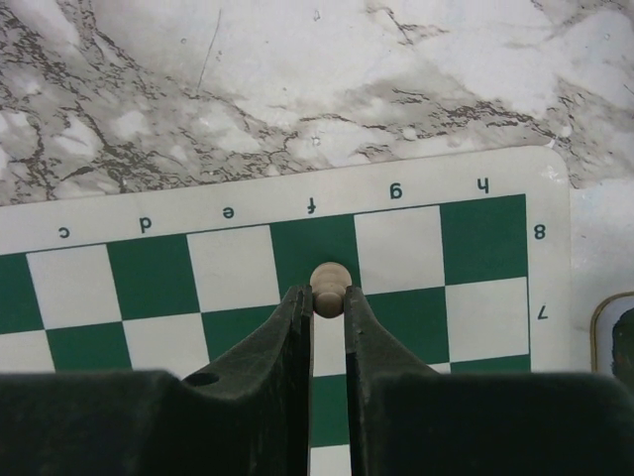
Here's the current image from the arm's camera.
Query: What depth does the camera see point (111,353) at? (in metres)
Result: Looks like 0.207 metres.
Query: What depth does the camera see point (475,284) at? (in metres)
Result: Looks like 0.188 metres.
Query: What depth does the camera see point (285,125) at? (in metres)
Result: Looks like 0.184 metres.
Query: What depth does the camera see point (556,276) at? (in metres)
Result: Looks like 0.185 metres.
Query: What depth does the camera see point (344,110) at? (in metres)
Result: Looks like 0.181 metres.
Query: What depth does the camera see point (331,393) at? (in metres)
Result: Looks like 0.202 metres.
